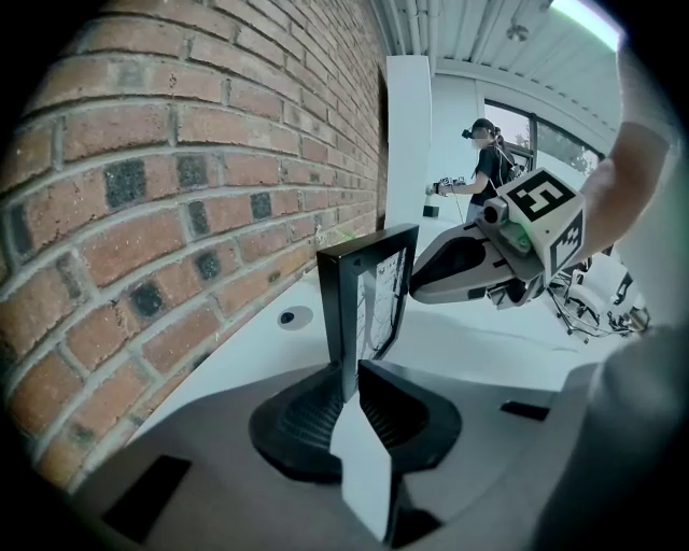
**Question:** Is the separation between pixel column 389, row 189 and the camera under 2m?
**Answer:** yes

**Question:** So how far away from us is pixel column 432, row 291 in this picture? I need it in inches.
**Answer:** 6.1in

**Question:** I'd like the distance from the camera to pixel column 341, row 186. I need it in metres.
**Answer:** 0.499m

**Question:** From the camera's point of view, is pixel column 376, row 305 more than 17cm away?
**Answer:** no

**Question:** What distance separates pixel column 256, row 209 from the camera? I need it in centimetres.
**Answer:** 22.6cm

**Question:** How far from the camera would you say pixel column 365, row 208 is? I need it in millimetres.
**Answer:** 793mm

